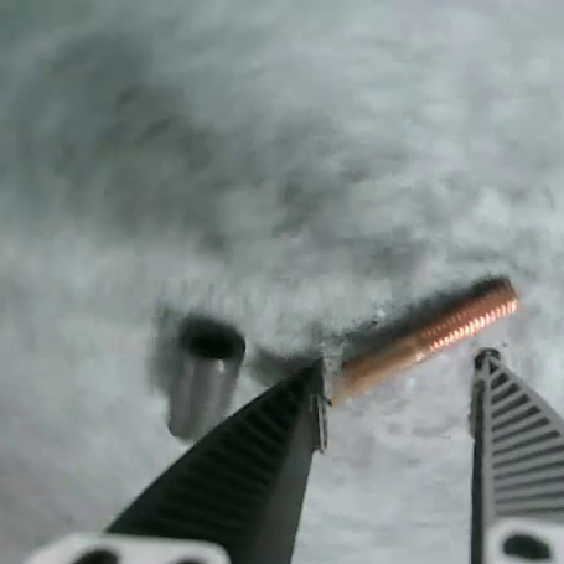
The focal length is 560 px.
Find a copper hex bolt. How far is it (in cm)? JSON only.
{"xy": [367, 371], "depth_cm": 18.0}
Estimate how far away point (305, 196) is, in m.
0.160
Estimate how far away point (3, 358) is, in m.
0.192
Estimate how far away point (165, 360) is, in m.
0.189
